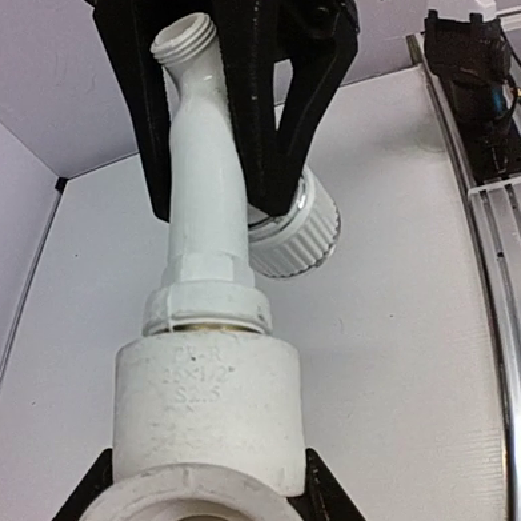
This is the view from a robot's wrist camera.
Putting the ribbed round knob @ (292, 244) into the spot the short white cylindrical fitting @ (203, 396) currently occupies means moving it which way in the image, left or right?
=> left
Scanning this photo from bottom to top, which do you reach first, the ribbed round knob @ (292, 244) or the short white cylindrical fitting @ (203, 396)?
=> the short white cylindrical fitting
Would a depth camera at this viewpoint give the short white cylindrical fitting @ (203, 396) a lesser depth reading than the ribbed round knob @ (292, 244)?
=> yes
